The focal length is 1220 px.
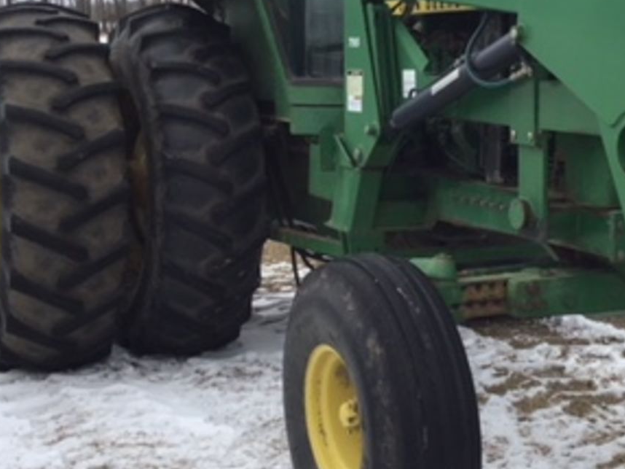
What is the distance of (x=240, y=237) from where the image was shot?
201 inches

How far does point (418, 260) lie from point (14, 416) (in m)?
1.96

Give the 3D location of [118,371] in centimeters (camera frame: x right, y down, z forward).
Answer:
(-83, 58, 547)

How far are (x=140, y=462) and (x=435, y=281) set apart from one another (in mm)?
1382

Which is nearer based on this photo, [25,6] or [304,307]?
[304,307]

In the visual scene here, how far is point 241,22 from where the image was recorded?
5.44 metres

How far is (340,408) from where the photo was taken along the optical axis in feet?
12.3

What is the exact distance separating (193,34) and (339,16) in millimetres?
691

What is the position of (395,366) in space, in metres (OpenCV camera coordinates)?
(0.22, 0.35, 3.29)

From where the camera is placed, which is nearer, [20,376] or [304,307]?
[304,307]

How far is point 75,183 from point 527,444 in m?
2.07

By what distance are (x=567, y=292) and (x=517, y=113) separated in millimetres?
570

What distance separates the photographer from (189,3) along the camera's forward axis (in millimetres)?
6297

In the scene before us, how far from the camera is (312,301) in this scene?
12.1 feet

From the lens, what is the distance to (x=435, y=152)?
4.63 m

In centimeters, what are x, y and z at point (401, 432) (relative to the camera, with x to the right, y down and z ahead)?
(23, 51, 325)

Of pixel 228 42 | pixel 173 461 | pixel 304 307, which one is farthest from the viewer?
pixel 228 42

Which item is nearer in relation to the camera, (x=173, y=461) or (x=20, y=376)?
(x=173, y=461)

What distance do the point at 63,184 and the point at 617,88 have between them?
2.71 meters

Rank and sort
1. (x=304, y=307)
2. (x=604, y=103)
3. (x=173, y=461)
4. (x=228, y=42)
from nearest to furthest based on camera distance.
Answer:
(x=604, y=103) → (x=304, y=307) → (x=173, y=461) → (x=228, y=42)

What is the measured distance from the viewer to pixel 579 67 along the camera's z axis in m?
3.13

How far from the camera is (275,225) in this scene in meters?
5.55

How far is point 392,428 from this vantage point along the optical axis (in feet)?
10.7
